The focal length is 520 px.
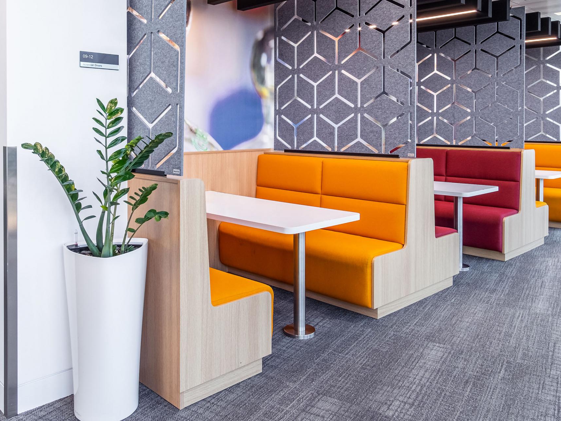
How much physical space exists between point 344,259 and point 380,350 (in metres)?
0.62

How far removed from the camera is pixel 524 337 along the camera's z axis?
2.93 m

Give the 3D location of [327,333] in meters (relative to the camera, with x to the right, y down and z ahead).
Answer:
(0.27, 0.71, 2.99)

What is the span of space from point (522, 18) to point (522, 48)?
0.92 ft

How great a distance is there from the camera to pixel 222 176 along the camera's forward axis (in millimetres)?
3993

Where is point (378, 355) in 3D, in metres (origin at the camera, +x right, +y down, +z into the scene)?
(0.51, 0.75, 2.69)

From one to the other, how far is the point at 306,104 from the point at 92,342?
2792 mm

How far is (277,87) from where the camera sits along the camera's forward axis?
447 centimetres

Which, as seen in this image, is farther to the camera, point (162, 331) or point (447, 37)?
point (447, 37)

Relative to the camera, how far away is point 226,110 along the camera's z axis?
417 cm

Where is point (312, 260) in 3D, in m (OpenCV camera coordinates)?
(0.21, 0.33, 3.37)

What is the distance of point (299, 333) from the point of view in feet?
9.62

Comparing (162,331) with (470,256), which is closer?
(162,331)

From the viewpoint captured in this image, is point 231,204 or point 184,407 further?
point 231,204

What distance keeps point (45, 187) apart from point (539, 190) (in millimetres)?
5094

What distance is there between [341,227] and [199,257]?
1.70 meters

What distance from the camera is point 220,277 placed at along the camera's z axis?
257 cm

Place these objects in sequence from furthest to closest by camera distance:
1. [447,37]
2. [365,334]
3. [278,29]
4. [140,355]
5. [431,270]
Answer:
[447,37], [278,29], [431,270], [365,334], [140,355]

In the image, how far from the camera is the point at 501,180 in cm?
485

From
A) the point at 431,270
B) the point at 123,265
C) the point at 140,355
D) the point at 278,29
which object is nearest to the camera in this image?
the point at 123,265

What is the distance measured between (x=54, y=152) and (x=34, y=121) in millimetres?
149

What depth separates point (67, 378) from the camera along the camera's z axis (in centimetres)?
226

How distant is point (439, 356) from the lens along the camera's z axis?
8.79 ft
